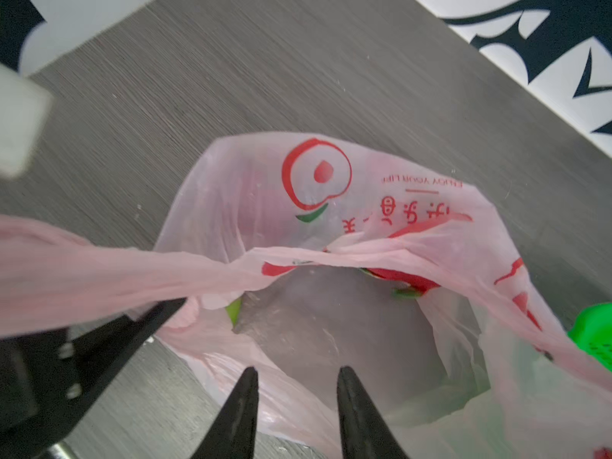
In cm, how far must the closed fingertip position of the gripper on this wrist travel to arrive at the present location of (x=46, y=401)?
10.1

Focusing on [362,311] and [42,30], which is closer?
[362,311]

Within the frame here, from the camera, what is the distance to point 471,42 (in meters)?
0.45

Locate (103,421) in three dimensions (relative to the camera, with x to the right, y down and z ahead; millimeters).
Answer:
(-187, 165, 234)

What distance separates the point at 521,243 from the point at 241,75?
431 mm

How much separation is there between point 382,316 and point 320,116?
9.97 inches

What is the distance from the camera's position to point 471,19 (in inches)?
17.06

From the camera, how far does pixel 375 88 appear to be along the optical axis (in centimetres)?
37.8

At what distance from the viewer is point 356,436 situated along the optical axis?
0.07 meters

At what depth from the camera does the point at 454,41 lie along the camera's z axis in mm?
425

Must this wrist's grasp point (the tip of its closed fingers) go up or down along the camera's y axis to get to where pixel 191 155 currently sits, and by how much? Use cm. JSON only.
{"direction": "up", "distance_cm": 13.6}

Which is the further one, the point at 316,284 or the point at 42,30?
the point at 42,30

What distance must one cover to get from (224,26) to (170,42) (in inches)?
3.09

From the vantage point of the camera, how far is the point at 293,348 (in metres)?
0.27

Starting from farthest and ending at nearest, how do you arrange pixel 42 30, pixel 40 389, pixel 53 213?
pixel 42 30 > pixel 53 213 > pixel 40 389

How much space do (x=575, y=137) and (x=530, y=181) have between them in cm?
12.8

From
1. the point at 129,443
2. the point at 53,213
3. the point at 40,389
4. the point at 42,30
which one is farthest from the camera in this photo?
the point at 42,30

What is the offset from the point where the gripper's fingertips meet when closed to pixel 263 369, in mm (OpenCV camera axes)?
(-31, 45, 93)

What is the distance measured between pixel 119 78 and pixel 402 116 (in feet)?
1.26

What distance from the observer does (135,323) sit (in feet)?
0.44

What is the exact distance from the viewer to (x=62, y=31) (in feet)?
1.14

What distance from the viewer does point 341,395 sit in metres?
0.09

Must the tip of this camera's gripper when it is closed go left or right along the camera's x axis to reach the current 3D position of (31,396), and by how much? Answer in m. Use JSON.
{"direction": "left", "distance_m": 0.101}

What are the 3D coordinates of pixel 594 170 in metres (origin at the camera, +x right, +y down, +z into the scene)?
(0.437, -0.083, 0.391)

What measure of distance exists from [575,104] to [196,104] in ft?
1.96

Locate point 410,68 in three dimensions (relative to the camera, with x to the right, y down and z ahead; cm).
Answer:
(16.0, -23.0, 39.7)

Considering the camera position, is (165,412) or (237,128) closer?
(165,412)
